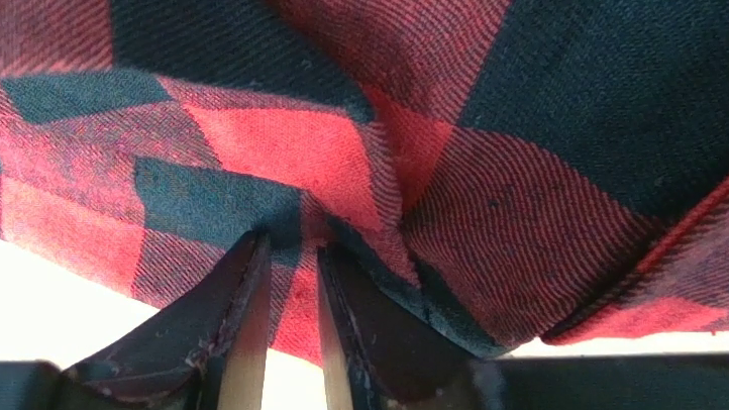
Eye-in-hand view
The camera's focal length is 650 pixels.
What's the spatial distance between the surface at (x=244, y=298) and the surface at (x=534, y=314)?
=> 4.9 centimeters
Which one's further back, the surface at (x=357, y=134) or the surface at (x=104, y=274)?
=> the surface at (x=104, y=274)
Which one is deeper in the image, the surface at (x=380, y=16) or the surface at (x=55, y=282)?
=> the surface at (x=55, y=282)
Depth of the surface at (x=534, y=314) from the viewer?
=> 11.6 centimeters
